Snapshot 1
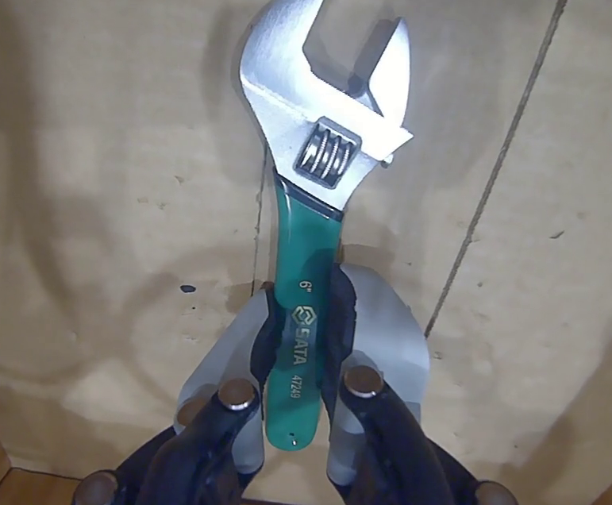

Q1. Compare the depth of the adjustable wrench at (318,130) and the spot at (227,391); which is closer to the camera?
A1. It looks like the spot at (227,391) is nearer.

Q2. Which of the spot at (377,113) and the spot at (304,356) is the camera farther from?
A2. The farther one is the spot at (304,356).

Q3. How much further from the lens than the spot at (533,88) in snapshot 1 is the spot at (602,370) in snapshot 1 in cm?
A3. 3.5 centimetres farther.

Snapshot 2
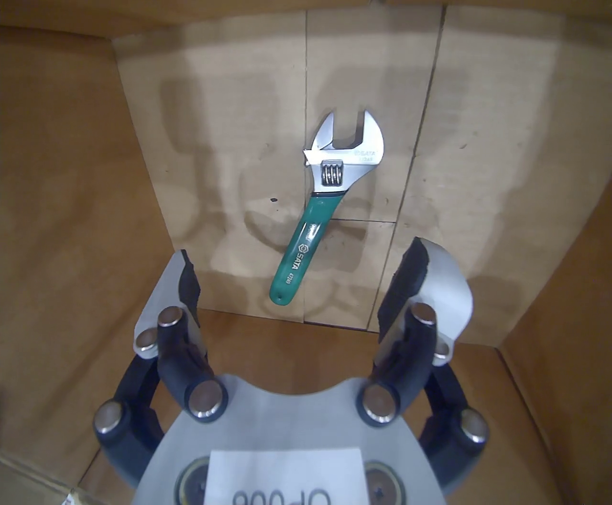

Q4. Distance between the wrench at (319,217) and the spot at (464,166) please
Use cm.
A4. Roughly 9.0 centimetres in a straight line.

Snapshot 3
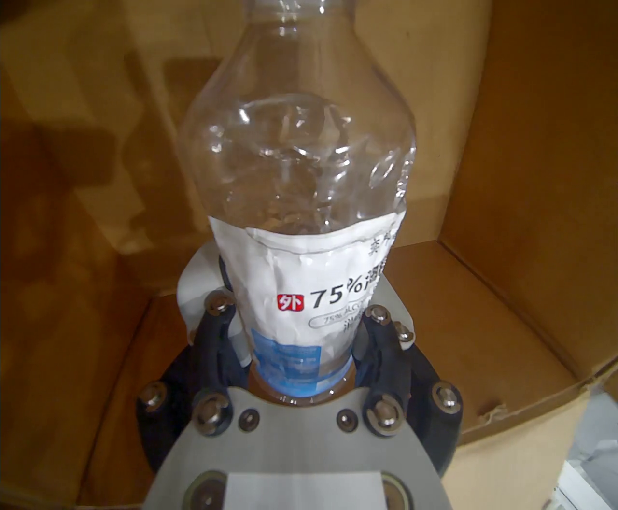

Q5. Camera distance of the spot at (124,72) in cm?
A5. Estimated at 12.6 centimetres.

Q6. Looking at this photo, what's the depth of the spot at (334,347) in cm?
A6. Roughly 9.0 centimetres from the viewpoint.

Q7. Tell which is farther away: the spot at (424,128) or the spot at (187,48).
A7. That's the spot at (424,128).

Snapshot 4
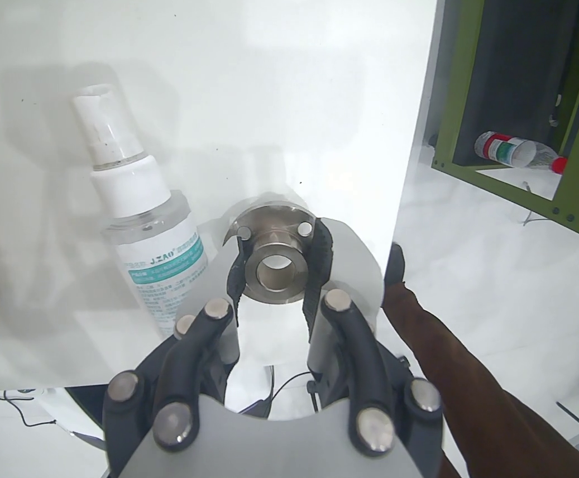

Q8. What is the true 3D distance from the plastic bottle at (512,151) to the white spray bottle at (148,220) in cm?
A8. Best guess: 77.7 centimetres.

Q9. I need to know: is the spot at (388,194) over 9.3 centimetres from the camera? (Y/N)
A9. Y

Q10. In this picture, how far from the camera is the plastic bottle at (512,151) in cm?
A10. About 59.9 centimetres from the camera.

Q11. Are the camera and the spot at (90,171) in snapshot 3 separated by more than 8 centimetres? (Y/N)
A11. Y

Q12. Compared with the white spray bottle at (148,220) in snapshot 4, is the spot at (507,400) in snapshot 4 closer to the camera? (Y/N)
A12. N

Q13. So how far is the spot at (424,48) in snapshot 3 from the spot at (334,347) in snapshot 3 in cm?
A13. Somewhere around 19.6 centimetres.

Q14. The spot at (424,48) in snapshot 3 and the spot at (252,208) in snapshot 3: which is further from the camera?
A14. It would be the spot at (424,48) in snapshot 3.

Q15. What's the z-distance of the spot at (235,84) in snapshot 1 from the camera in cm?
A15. 10.3 centimetres from the camera.

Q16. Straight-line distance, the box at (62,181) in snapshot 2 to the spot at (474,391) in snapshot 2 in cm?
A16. About 30.5 centimetres.

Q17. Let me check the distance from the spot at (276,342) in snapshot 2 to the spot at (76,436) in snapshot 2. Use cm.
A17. Estimated: 14.1 centimetres.

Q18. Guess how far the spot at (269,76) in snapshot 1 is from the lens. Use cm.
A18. Looks like 9.9 centimetres.

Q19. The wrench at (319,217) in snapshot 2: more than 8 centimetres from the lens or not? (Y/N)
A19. Y

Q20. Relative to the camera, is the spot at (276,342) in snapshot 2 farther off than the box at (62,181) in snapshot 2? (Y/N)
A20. Y

